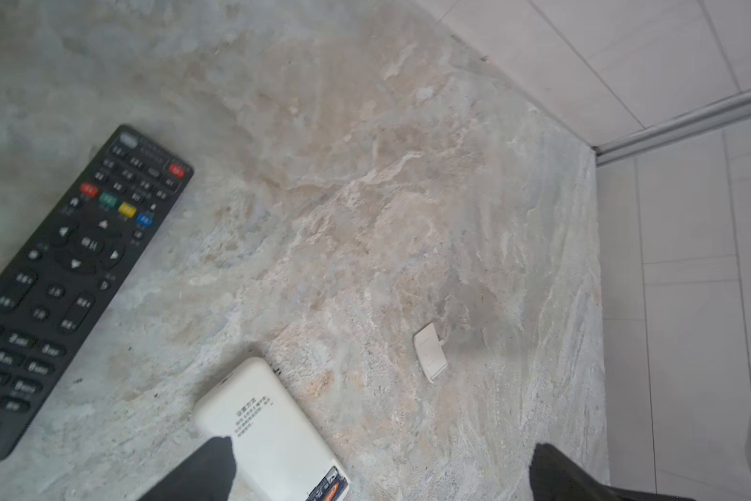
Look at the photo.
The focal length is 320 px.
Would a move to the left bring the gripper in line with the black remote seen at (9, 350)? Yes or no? yes
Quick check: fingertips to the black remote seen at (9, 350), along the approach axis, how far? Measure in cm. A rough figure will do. 7 cm
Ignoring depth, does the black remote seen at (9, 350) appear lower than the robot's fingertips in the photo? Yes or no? no
